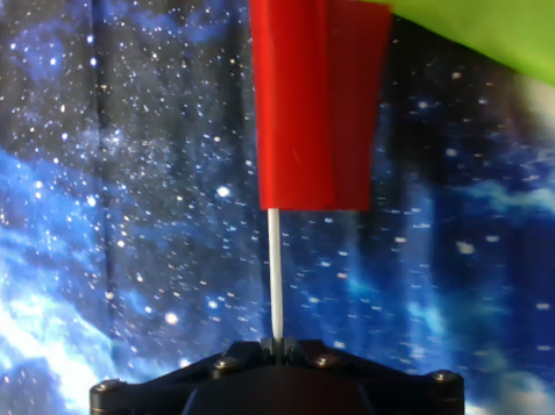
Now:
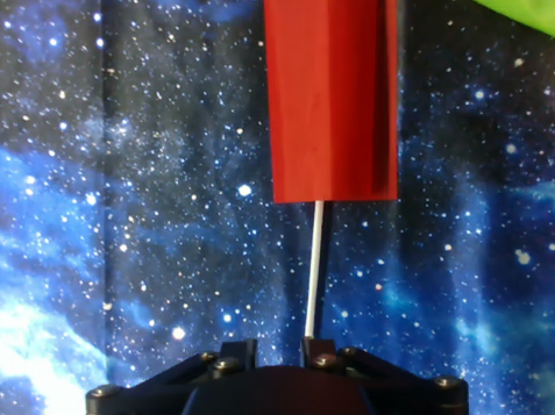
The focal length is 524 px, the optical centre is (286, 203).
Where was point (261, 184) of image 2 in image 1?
[237, 186]
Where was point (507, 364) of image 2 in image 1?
[455, 342]
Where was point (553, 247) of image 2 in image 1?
[492, 238]
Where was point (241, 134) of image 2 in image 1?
[218, 142]
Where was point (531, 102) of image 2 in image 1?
[467, 111]
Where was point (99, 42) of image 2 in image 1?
[92, 61]
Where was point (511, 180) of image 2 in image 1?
[452, 180]
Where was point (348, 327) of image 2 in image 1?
[316, 311]
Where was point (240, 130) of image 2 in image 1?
[217, 138]
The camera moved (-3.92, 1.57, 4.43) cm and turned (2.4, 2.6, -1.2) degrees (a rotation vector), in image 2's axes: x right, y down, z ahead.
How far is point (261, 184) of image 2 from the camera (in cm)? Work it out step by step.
In image 1: (237, 186)
Lens distortion: small
Without the rotation = (237, 186) rotated by (-2.4, -2.6, 1.2) degrees = (213, 207)
Shift in x = 213 - 261 = -48 px
Pixels from centre = 213 - 286 = -73 px
Depth = (focal length * move right - pixels from centre * move ahead) / shift = (524 * (-3.92) - (-73) * 4.43) / (-48) = (-2054.08 - (-323.39)) / (-48) = -1730.69 / (-48) = 36.1 cm
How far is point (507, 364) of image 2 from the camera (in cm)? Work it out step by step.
In image 1: (455, 342)
Lens distortion: small
Without the rotation = (455, 342) rotated by (-2.4, -2.6, 1.2) degrees = (428, 367)
Shift in x = 428 - 507 = -79 px
Pixels from centre = 428 - 286 = 142 px
Depth = (focal length * move right - pixels from centre * move ahead) / shift = (524 * (-3.92) - 142 * 4.43) / (-79) = (-2054.08 - 629.06) / (-79) = -2683.14 / (-79) = 34.0 cm
